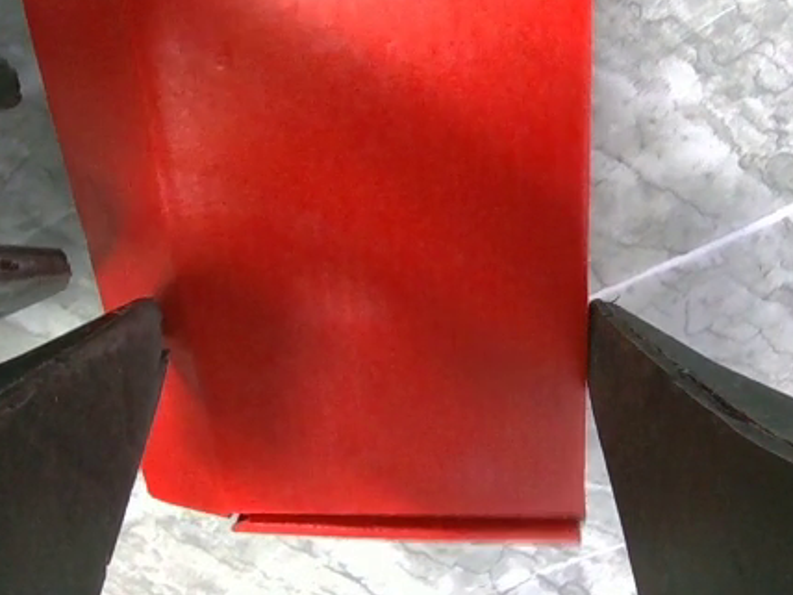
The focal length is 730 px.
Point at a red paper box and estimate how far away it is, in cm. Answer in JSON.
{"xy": [319, 112], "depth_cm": 13.0}
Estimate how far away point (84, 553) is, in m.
0.112
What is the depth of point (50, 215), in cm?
17.0
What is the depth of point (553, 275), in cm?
13.8
